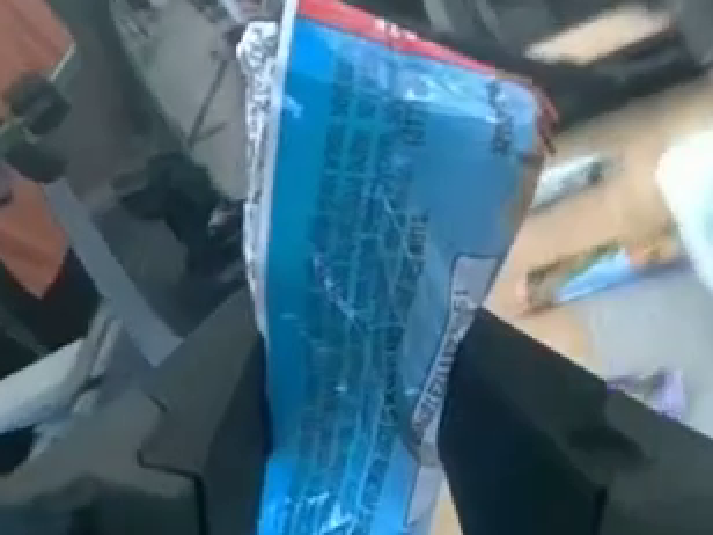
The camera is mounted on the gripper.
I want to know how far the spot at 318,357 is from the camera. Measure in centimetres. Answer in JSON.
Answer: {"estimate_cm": 8.7}
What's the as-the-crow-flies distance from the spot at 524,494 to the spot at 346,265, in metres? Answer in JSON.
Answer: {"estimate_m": 0.029}
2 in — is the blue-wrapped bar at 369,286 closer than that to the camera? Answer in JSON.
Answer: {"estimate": false}
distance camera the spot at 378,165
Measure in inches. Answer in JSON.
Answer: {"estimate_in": 3.1}
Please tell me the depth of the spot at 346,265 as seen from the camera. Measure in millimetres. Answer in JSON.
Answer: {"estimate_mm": 83}
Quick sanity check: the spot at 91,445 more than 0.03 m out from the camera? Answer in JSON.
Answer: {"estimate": true}
